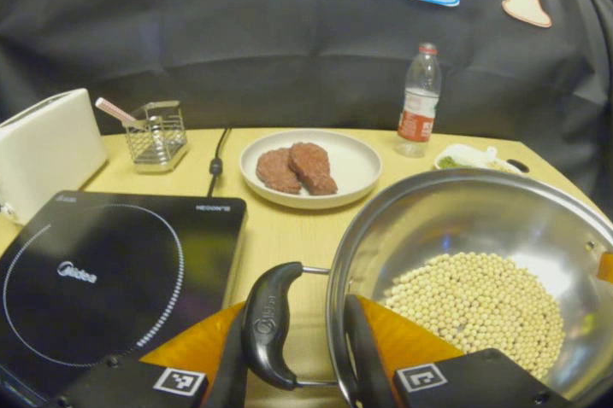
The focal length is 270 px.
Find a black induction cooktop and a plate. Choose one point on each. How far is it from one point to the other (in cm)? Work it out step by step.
Black induction cooktop: pixel (114, 267), depth ~ 18.3 cm
Plate: pixel (354, 159), depth ~ 44.2 cm
Gap in the image plane ~ 27.9 cm
Depth gap = 44.2 - 18.3 = 25.9 cm
Distance = sqrt(gap in the image plane**2 + depth gap**2) = sqrt(27.9**2 + 25.9**2) = 38.1 cm
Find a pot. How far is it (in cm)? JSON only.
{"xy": [461, 210], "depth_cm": 21.8}
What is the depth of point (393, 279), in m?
0.20
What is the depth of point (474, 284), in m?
0.19
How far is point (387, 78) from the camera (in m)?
0.50
